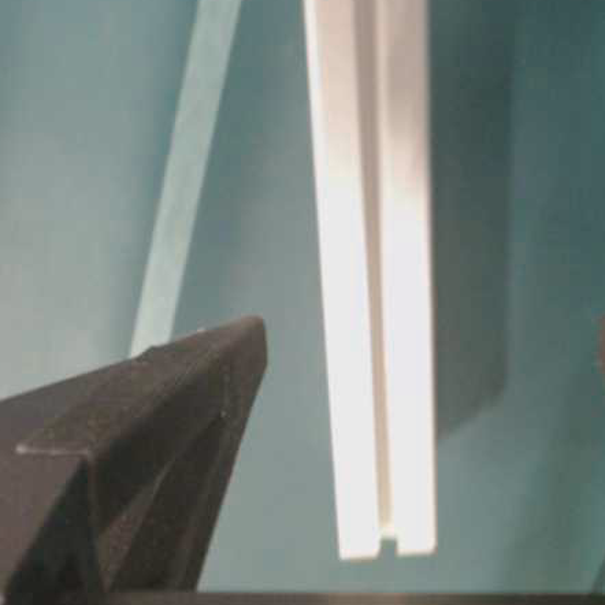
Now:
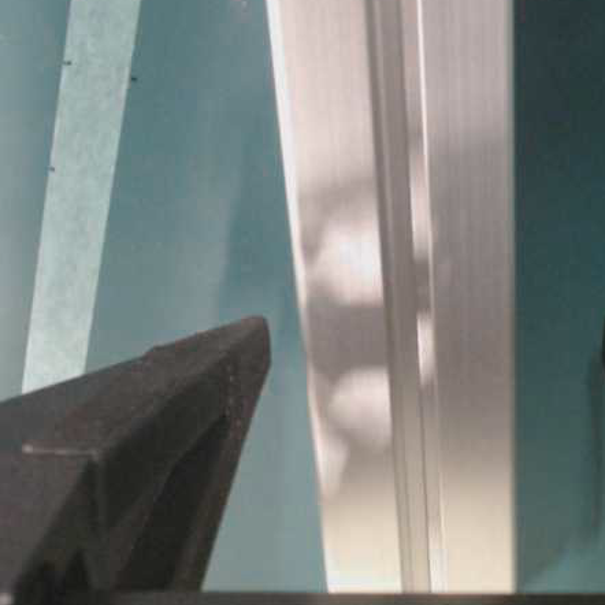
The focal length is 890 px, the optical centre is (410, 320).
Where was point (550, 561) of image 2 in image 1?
[471, 412]
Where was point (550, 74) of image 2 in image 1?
[466, 101]
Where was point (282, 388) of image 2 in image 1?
[302, 289]
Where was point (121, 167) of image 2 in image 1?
[211, 150]
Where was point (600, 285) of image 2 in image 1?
[498, 230]
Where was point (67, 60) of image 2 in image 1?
[184, 87]
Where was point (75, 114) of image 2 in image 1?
[186, 118]
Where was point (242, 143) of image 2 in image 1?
[283, 137]
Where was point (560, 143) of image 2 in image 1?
[472, 141]
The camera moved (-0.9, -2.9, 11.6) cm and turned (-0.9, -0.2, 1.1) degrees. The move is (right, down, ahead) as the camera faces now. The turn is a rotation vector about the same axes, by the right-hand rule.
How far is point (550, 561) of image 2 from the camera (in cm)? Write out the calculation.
Same point in image 1: (471, 412)
Lens distortion: small
Corrected for the turn = (471, 412) rotated by (0.9, 0.2, -1.1) degrees = (476, 397)
Parallax in y = 397 - 561 = -164 px
Pixels from centre = 397 - 320 = 77 px
Depth = (focal length * move down - pixels from centre * move ahead) / parallax = (890 * (-2.9) - 77 * 11.6) / (-164) = (-2581 - 893.2) / (-164) = -3474.2 / (-164) = 21.2 cm
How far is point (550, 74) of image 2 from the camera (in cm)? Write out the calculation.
Same point in image 1: (466, 101)
Lens distortion: small
Corrected for the turn = (466, 101) rotated by (0.9, 0.2, -1.1) degrees = (465, 85)
Parallax in x = 465 - 550 = -85 px
Pixels from centre = 465 - 410 = 55 px
Depth = (focal length * move right - pixels from centre * move ahead) / parallax = (890 * (-0.9) - 55 * 11.6) / (-85) = (-801 - 638) / (-85) = -1439 / (-85) = 16.9 cm
